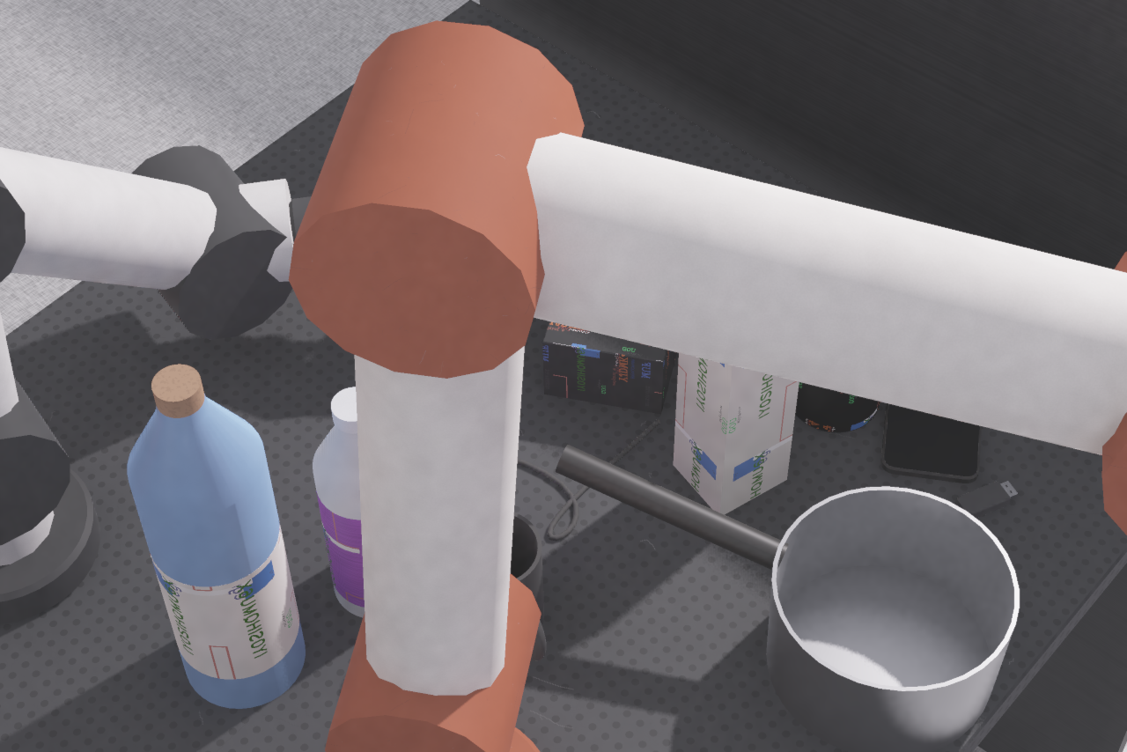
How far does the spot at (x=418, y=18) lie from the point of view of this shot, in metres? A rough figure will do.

3.0 m

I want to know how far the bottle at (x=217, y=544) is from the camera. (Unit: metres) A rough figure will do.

1.2 m

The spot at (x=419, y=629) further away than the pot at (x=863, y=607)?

Nope

